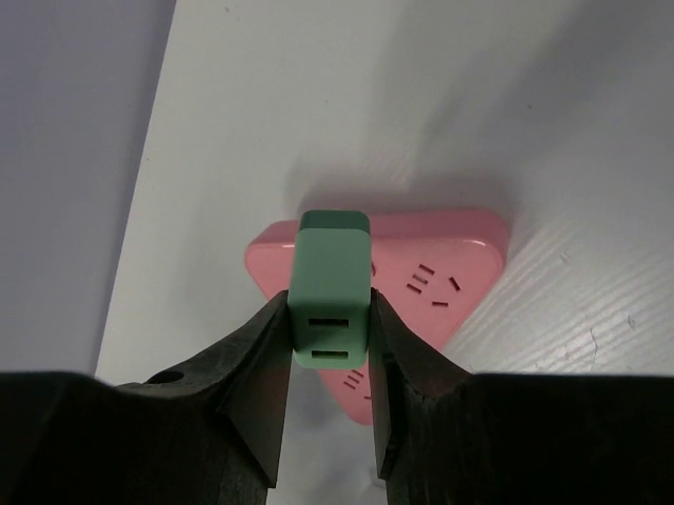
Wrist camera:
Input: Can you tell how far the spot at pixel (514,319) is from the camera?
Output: About 21.1 centimeters from the camera.
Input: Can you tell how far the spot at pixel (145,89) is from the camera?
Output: About 28.9 centimeters from the camera.
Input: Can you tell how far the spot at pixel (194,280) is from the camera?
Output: About 34.1 centimeters from the camera.
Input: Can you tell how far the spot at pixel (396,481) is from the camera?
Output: About 3.0 centimeters from the camera.
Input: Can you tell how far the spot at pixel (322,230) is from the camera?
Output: About 14.0 centimeters from the camera.
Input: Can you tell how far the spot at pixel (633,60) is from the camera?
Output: About 15.2 centimeters from the camera.
